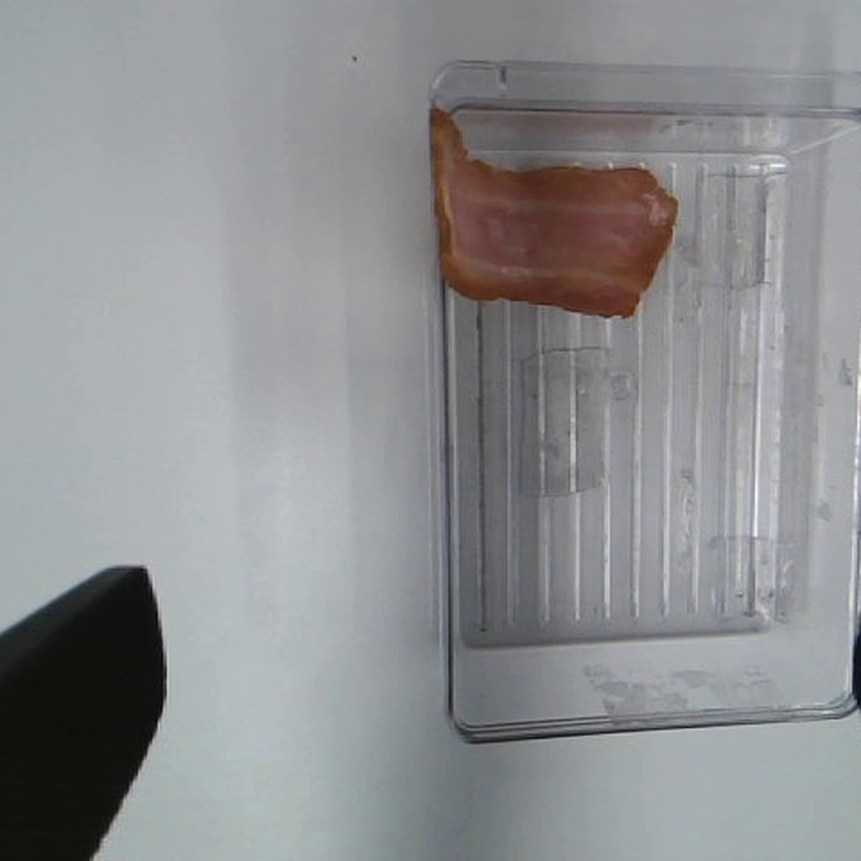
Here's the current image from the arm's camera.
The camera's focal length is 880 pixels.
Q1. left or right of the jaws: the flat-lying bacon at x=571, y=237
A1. It's right for the flat-lying bacon at x=571, y=237.

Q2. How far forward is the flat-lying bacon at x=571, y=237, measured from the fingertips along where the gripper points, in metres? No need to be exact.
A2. 0.19 m from the fingertips.

